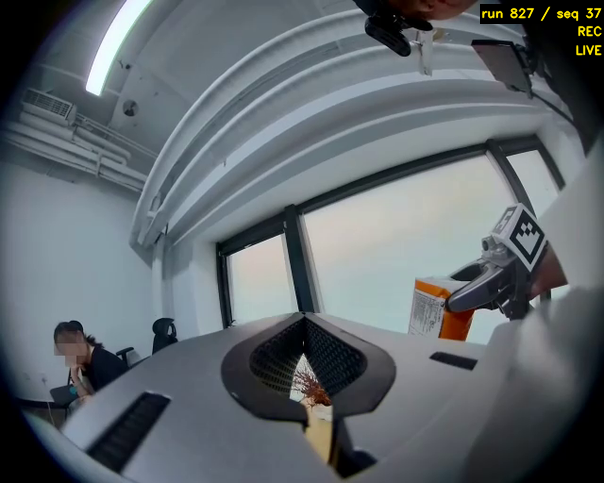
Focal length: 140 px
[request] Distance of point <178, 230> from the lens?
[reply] About 52.0 inches.
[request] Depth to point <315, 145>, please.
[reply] Approximately 28.0 inches.
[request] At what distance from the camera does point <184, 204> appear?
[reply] Around 40.3 inches.
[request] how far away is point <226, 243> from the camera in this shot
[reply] 51.6 inches or so.
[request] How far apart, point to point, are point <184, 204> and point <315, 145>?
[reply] Around 46.2 inches, point to point.
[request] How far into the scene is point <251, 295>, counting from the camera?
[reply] Roughly 45.0 inches from the viewpoint.
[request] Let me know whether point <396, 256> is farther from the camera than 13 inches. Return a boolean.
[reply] true
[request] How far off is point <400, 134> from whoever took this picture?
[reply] 19.9 inches from the camera.
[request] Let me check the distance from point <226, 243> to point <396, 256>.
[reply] Around 55.7 inches, point to point.
